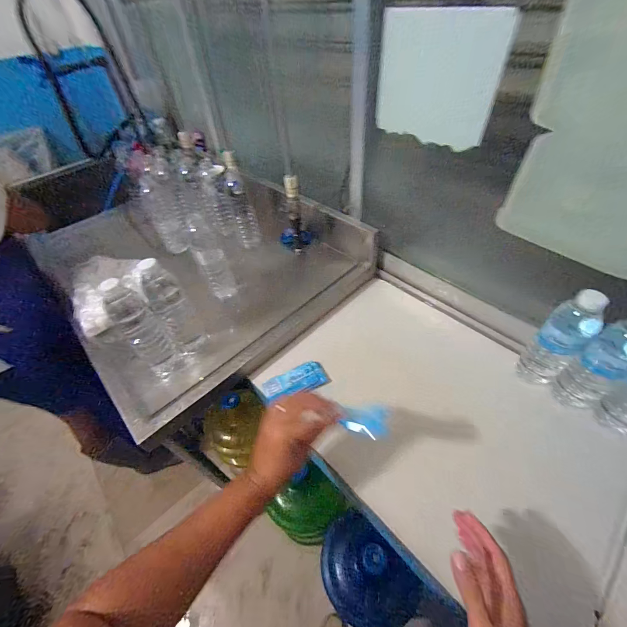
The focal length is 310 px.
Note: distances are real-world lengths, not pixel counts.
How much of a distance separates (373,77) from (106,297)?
596 mm

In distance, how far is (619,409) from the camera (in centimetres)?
48.5

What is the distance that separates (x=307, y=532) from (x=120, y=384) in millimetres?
620

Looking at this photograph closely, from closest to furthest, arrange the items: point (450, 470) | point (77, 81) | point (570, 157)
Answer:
1. point (570, 157)
2. point (450, 470)
3. point (77, 81)

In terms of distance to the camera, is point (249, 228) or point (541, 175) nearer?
point (541, 175)

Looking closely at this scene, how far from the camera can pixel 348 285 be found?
751mm

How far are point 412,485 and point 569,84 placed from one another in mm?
638

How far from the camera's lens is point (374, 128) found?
0.60 meters

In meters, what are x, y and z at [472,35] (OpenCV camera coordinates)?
(0.220, -0.385, 0.426)

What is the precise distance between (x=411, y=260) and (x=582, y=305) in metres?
0.34

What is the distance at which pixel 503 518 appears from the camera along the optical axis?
1.483 feet

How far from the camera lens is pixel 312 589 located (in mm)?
964

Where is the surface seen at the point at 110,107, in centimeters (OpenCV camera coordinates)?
(-76.3, -77.4, 115.7)

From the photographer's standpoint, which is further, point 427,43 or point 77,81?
point 77,81

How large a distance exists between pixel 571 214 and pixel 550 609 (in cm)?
53.1

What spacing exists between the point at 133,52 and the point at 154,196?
1.13 meters

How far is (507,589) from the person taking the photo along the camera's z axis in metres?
0.30

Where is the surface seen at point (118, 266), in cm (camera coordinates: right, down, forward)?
(-50.1, -12.2, 79.1)

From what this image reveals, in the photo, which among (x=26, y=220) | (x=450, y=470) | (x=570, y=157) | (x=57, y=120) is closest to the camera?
(x=570, y=157)

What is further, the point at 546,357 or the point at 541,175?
the point at 546,357

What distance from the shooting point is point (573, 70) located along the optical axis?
0.38 m

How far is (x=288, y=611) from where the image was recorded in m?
0.95

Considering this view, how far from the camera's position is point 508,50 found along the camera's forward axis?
398mm
